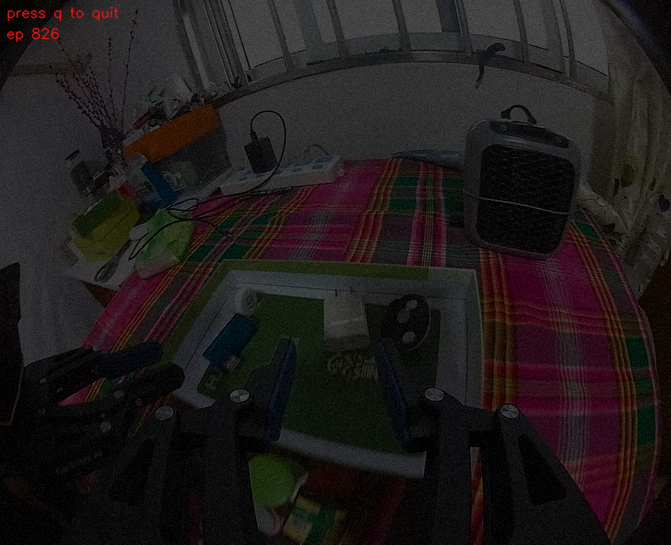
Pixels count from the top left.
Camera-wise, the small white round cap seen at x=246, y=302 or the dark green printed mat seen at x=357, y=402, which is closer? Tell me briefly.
The dark green printed mat is in front.
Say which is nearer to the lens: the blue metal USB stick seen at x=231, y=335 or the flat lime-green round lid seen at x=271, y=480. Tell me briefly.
Closer: the flat lime-green round lid
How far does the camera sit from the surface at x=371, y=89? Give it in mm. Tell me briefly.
I'd say 448 mm.
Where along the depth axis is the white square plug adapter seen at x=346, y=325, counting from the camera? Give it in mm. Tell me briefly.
About 184 mm.
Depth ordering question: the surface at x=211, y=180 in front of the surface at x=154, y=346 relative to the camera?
No
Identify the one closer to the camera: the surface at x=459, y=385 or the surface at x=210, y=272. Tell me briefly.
The surface at x=459, y=385 is closer.
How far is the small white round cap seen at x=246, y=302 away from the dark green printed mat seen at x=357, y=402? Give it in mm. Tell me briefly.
approx 131 mm
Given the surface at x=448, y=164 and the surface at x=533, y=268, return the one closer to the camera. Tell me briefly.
The surface at x=533, y=268, it seems.
